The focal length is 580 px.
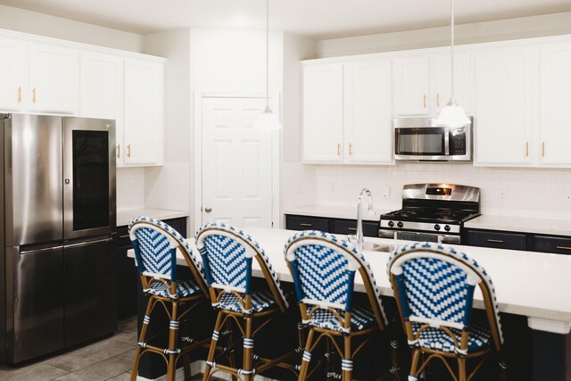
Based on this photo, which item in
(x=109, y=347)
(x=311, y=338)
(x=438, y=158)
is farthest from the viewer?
(x=438, y=158)

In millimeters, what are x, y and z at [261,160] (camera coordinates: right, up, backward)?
(-227, 291, -5609)

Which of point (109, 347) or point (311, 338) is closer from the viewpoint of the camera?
point (311, 338)

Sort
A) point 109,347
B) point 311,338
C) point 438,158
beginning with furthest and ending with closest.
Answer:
point 438,158, point 109,347, point 311,338

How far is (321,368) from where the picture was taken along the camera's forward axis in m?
3.22

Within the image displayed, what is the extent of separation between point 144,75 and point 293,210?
74.3 inches

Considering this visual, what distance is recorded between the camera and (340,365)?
125 inches

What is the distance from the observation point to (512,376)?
265cm

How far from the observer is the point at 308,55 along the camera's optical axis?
5.93 meters

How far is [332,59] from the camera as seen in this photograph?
5617 mm

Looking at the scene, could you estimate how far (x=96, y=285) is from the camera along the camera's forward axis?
443 cm

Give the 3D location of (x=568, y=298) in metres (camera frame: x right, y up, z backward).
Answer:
(1.15, -0.44, -2.37)

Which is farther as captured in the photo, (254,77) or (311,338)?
(254,77)

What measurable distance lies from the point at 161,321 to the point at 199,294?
460mm

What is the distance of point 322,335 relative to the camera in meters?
2.68

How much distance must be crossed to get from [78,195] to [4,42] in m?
1.24

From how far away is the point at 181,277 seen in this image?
355 cm

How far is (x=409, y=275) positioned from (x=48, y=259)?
9.06ft

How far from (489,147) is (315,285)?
288 cm

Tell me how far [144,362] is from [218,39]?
311 centimetres

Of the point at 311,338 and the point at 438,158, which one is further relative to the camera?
the point at 438,158

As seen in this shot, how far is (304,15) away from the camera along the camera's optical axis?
502cm

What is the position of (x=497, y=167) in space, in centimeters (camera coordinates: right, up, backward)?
(187, 20, -516)
